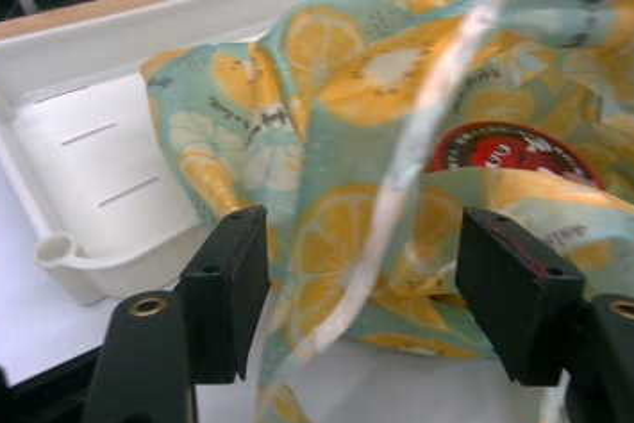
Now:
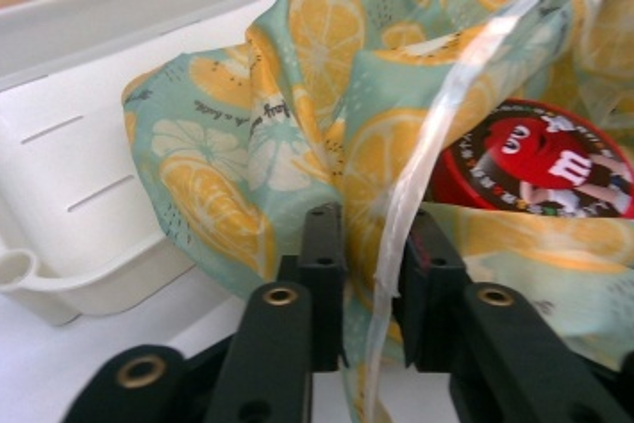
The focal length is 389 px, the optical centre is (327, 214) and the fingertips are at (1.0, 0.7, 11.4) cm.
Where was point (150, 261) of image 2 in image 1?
[171, 251]
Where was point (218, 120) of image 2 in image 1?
[228, 120]
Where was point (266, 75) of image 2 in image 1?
[268, 87]
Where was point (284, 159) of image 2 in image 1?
[280, 162]
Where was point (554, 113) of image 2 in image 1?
[534, 135]
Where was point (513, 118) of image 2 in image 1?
[497, 138]
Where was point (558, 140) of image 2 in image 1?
[536, 158]
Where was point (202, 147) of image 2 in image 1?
[212, 142]
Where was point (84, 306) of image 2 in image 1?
[111, 287]
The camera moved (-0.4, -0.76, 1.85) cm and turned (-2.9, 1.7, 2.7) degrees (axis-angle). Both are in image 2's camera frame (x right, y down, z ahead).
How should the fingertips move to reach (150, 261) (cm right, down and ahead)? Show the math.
Match in image 1: (171, 251)
Lens distortion: small
With the camera's turn undone = (171, 251) rotated by (2.9, -1.7, -2.7) degrees = (160, 239)
Shift in y = 239 - 261 = -22 px
Pixels from centre = 239 - 214 = 25 px
Depth = (focal length * move down - pixels from centre * move ahead) / shift = (389 * (-0.76) - 25 * 1.85) / (-22) = (-295.64 - 46.25) / (-22) = -341.89 / (-22) = 15.5 cm
Right of the camera = (x - centre x) * depth / focal length = (150 - 327) * 15.5 / 389 = -7.1 cm
Down from the camera = (y - centre y) * depth / focal length = (261 - 214) * 15.5 / 389 = 1.9 cm
From the fingertips = (right, down, depth) - fingertips = (-7.1, 1.9, 15.5) - (1.0, 0.7, 11.4) = (-8.1, 1.2, 4.1) cm
Is that point where the fingertips would close? no
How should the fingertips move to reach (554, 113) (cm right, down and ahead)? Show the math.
Match in image 1: (534, 135)
Lens distortion: small
With the camera's turn undone = (534, 135) rotated by (2.9, -1.7, -2.7) degrees = (517, 106)
Shift in x = 517 - 554 = -37 px
Pixels from centre = 517 - 327 = 190 px
Depth = (focal length * move right - pixels from centre * move ahead) / shift = (389 * (-0.4) - 190 * 1.85) / (-37) = (-155.6 - 351.5) / (-37) = -507.1 / (-37) = 13.7 cm
Right of the camera = (x - centre x) * depth / focal length = (554 - 327) * 13.7 / 389 = 8.0 cm
Down from the camera = (y - centre y) * depth / focal length = (113 - 214) * 13.7 / 389 = -3.6 cm
From the fingertips = (right, down, depth) - fingertips = (8.0, -3.6, 13.7) - (1.0, 0.7, 11.4) = (7.0, -4.3, 2.3) cm
Is that point where the fingertips would close? no
